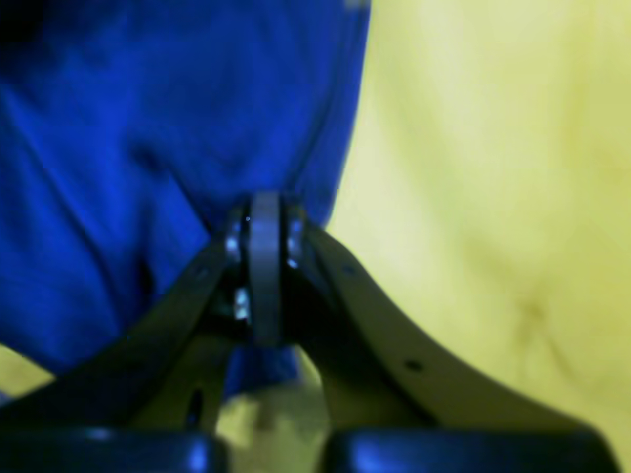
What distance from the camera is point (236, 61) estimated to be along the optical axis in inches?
5.90

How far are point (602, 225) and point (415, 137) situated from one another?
7.6 cm

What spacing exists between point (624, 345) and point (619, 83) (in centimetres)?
9.6

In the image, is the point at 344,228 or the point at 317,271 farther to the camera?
the point at 344,228

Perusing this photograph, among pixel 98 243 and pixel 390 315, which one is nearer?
pixel 390 315

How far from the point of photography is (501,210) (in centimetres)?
14.6

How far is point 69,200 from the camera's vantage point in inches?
6.23

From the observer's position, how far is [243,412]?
0.17 metres

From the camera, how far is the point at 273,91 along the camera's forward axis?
150 millimetres

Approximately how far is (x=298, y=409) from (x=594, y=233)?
13.8cm

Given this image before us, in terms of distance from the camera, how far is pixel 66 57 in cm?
15.3

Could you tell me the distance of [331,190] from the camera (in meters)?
0.15

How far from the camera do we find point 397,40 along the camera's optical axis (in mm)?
150

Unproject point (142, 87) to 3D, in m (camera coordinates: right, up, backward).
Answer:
(-0.076, 0.066, -0.153)

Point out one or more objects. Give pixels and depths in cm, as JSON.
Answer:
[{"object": "T-shirt", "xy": [91, 163], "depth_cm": 15.8}]

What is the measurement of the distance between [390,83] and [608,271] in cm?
11.0

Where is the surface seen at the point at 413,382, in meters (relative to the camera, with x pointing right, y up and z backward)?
(0.014, -0.021, -0.054)
